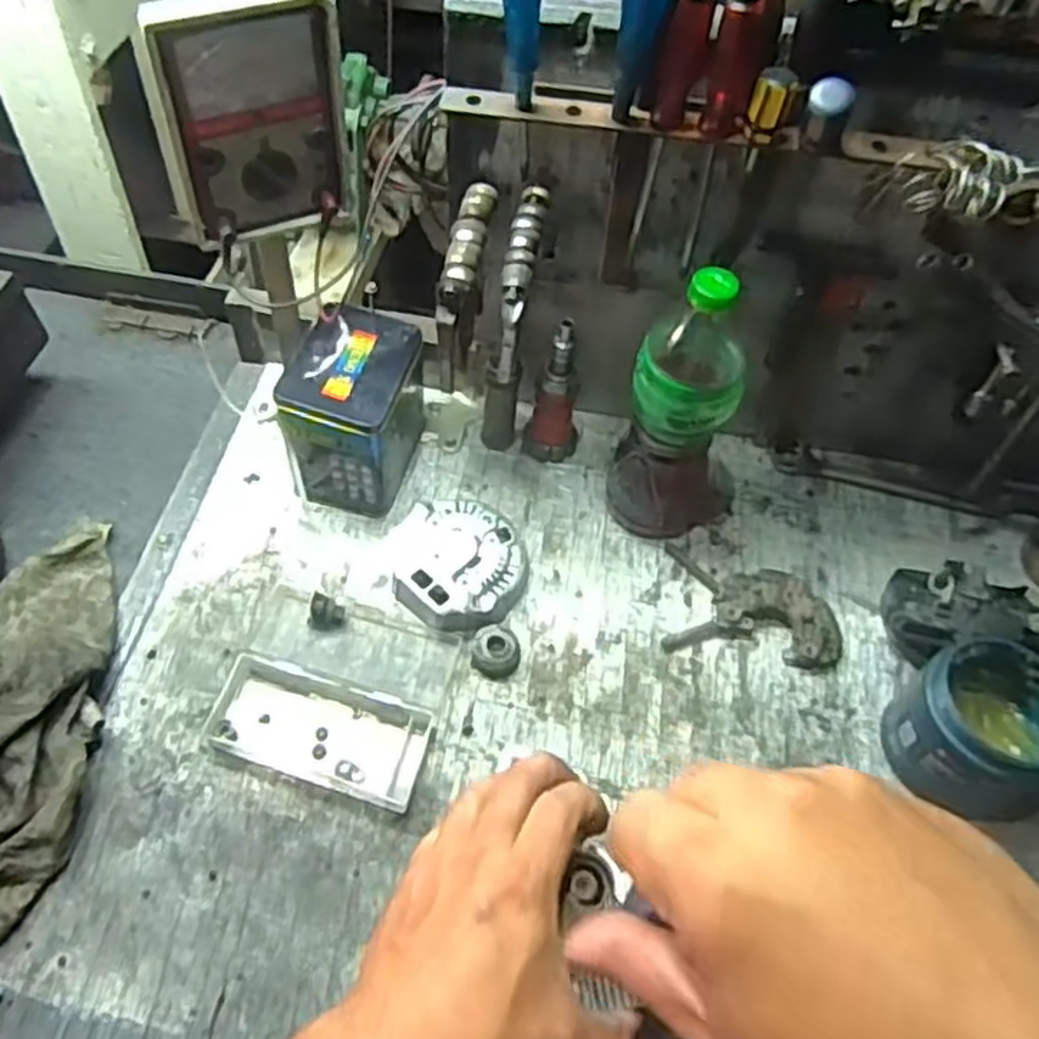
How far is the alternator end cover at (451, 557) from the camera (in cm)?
73.2
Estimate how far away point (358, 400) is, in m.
0.73
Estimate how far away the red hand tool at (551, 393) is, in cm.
77.5
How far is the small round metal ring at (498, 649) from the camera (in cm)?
69.3
